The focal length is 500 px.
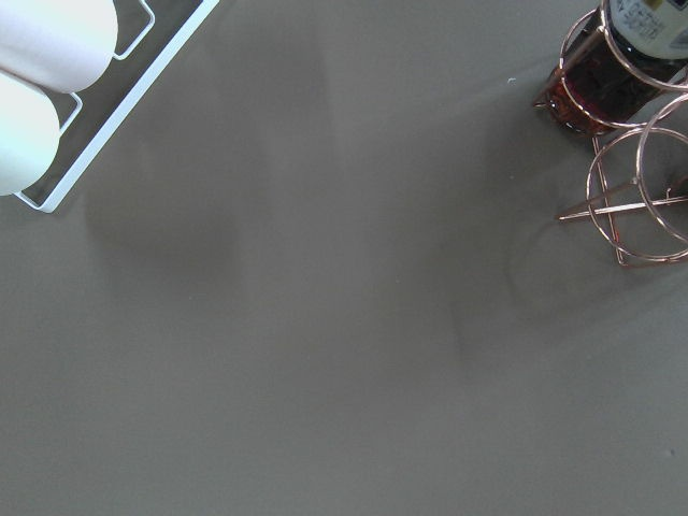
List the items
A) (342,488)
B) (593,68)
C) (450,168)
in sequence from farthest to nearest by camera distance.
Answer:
(450,168) → (342,488) → (593,68)

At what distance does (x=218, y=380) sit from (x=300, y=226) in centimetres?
12.9

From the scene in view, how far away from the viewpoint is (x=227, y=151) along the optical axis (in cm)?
38.8

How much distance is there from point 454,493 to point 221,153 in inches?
12.08

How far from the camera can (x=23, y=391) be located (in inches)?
14.59

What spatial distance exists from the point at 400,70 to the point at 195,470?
34.0 cm

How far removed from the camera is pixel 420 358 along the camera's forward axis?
36.9cm

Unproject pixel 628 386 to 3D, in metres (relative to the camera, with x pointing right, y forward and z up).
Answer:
(0.208, 0.365, -0.092)

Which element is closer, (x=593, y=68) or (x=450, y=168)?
(x=593, y=68)

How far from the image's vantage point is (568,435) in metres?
0.362

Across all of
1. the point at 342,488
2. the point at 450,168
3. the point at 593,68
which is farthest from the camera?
the point at 450,168

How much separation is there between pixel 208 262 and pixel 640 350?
0.328m

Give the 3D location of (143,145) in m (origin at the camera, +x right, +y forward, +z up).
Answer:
(-0.157, 0.390, 0.090)

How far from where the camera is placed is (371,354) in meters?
0.370

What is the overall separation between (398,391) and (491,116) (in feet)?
0.730

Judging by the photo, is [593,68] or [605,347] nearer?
[593,68]

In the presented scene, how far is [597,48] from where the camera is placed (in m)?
0.299

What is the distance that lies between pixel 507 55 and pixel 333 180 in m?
0.170

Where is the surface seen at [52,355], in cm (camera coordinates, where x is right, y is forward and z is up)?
(-21.9, 37.3, -7.1)

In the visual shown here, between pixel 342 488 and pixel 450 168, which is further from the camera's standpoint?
pixel 450 168

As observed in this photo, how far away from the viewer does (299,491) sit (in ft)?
1.181

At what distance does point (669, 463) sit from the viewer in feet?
1.177

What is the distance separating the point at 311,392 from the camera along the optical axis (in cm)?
36.8
